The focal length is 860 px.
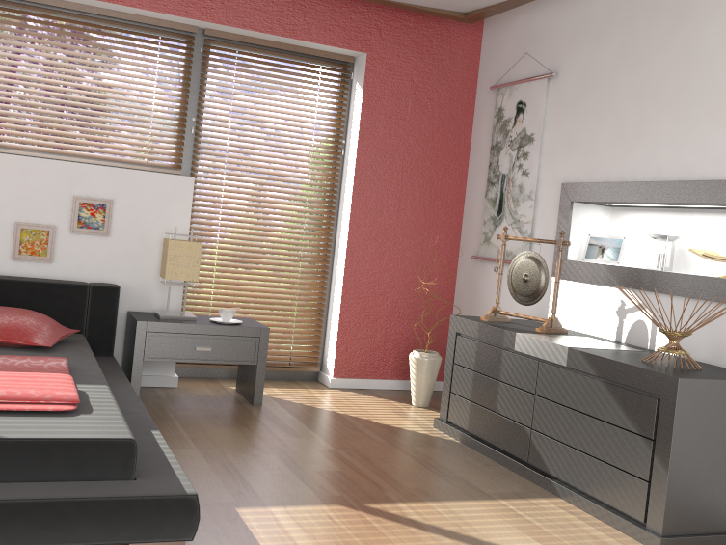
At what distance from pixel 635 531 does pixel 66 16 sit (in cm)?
398

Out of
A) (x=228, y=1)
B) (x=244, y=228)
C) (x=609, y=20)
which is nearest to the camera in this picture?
(x=609, y=20)

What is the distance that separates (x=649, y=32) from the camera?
4.06 m

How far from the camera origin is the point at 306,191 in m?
5.47

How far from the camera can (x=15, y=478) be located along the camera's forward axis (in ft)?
8.09

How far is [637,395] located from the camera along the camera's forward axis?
3.14 m

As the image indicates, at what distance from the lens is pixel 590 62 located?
4478 mm

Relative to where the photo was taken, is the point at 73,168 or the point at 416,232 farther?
the point at 416,232

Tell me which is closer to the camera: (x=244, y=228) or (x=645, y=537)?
(x=645, y=537)

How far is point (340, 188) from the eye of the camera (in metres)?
5.52

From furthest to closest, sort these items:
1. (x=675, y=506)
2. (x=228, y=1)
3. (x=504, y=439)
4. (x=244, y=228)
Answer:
(x=244, y=228), (x=228, y=1), (x=504, y=439), (x=675, y=506)

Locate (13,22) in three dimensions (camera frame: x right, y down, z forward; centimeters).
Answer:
(-192, -137, 471)

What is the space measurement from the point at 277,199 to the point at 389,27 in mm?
1289

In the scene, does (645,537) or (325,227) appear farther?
(325,227)

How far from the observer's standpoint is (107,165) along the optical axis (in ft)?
16.2

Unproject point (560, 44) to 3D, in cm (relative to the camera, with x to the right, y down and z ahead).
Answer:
(111, -128, 475)

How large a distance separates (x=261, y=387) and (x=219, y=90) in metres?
1.82

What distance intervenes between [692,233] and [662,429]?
1.37 metres

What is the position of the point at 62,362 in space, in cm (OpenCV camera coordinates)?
(-120, 36, 346)

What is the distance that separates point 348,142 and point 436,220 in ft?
2.50

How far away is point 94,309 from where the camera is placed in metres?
4.54

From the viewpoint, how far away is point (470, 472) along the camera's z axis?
375cm

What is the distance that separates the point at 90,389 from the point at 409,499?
49.8 inches
